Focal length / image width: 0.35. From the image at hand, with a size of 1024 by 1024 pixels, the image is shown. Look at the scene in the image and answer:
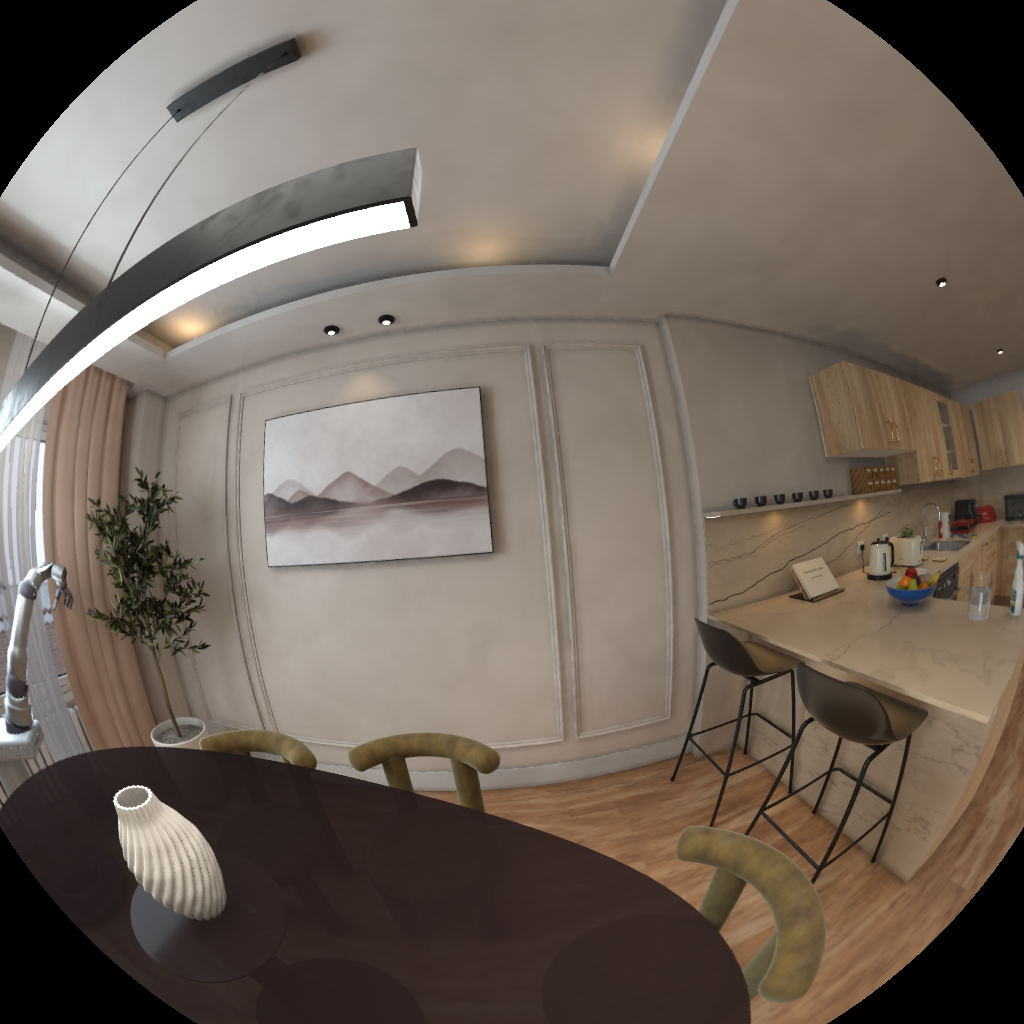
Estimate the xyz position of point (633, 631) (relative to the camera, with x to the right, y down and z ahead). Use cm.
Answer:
(60.6, 59.6, 167.2)

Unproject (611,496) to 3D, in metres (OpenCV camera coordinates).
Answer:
(0.478, -0.075, 1.698)

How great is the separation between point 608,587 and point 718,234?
1672 millimetres

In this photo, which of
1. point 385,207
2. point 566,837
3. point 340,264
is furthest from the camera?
point 340,264

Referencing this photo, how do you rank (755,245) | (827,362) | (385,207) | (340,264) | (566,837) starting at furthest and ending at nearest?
(827,362)
(340,264)
(566,837)
(755,245)
(385,207)

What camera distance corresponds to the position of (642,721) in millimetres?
1643

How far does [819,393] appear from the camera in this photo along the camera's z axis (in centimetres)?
163.2

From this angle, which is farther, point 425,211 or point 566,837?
point 566,837

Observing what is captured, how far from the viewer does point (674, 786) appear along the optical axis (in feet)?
4.514

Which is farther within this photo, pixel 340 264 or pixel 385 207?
pixel 340 264

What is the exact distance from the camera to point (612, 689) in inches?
65.10

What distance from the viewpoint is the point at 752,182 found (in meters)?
0.666

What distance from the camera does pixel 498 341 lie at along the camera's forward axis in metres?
1.712

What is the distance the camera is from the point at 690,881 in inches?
29.12

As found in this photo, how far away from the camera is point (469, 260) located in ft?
4.719

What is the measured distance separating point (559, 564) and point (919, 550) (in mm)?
2426

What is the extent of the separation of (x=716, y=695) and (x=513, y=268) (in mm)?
2346

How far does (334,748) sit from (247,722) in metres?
0.632

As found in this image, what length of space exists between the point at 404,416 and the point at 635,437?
1135 millimetres

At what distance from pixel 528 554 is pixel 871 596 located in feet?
5.960

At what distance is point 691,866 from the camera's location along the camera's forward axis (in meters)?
0.818

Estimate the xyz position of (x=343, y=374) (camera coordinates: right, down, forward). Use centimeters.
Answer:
(-88.6, -72.3, 167.2)

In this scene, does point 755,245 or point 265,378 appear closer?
point 755,245
